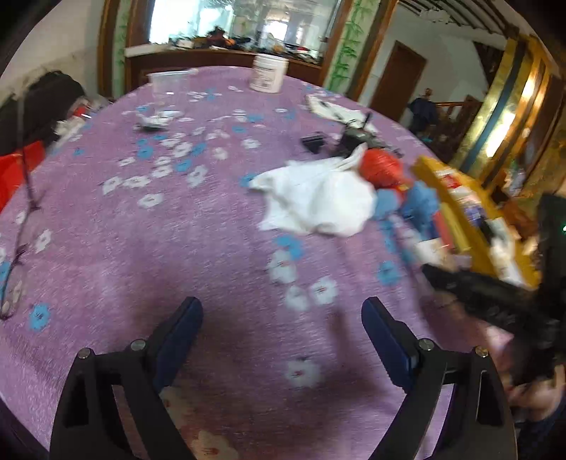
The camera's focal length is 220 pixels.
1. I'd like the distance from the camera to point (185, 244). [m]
0.146 m.
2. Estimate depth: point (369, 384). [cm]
10.7 cm.
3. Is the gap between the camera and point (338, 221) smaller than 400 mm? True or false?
True.
